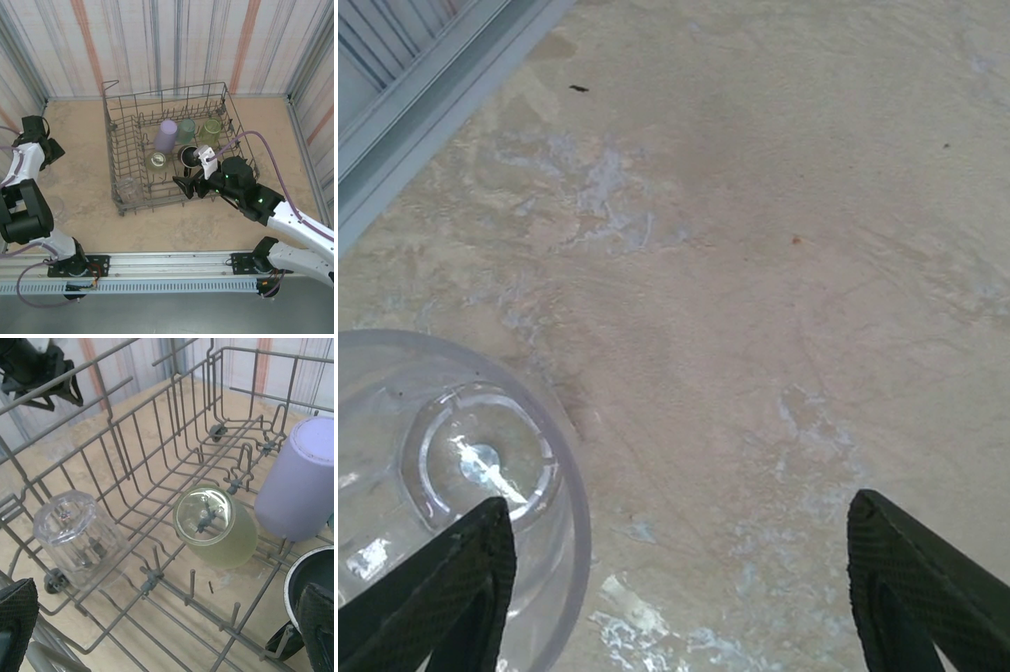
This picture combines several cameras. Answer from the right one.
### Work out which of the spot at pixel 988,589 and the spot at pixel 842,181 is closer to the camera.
the spot at pixel 988,589

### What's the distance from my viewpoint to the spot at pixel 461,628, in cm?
roughly 8.1 cm

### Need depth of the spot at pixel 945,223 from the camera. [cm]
roughly 21.0 cm

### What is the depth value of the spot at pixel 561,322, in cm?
roughly 19.7 cm

